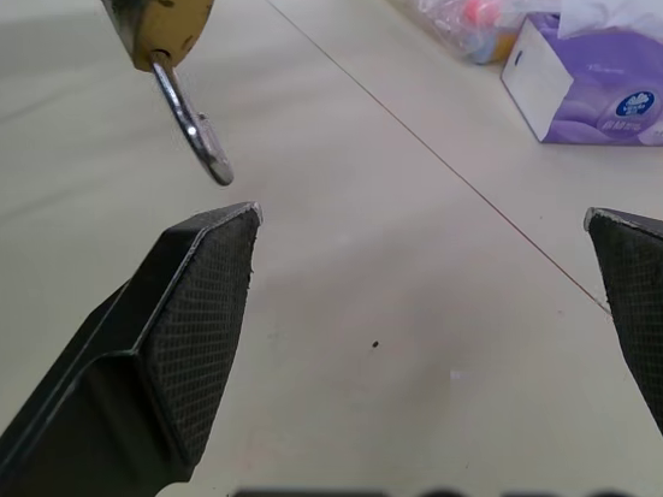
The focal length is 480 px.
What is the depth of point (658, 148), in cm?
40.5
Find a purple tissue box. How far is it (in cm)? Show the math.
Pixel: (621, 88)
Endpoints: (592, 144), (616, 32)
Size in pixels = √((616 - 592)² + (144 - 32)²) = 115 px
Actual size ≈ 9.1 cm
Distance = focal length × actual size / size in pixels = 480 × 9.1 / 115 = 38.0 cm
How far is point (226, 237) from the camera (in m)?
0.083
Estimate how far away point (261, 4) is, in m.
0.474
